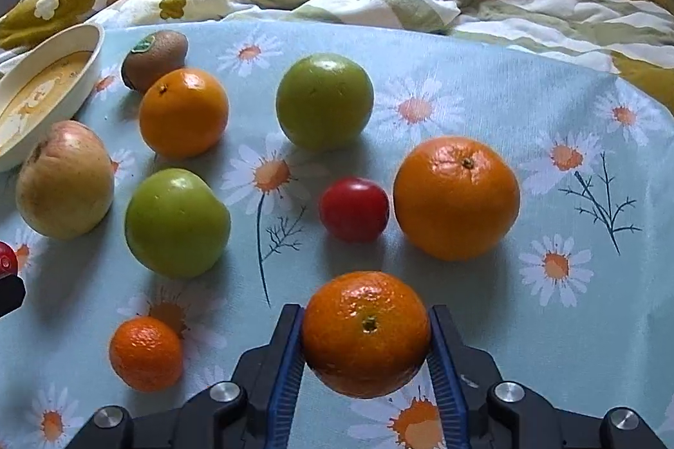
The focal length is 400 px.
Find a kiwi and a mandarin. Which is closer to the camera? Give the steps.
Kiwi: at (159, 53), depth ≈ 26.3 cm
Mandarin: at (456, 192), depth ≈ 15.8 cm
Depths: 15.8 < 26.3
Closer: mandarin
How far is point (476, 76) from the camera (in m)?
0.257
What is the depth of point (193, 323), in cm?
18.2
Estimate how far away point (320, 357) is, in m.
0.100
